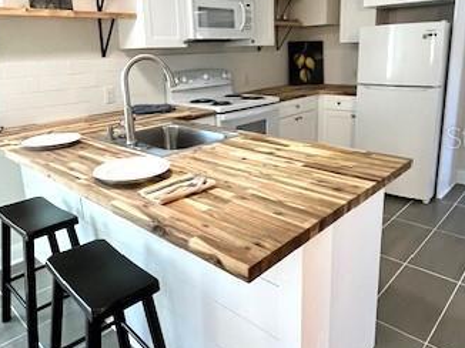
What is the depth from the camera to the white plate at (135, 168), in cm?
132.6
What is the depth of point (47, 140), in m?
1.84
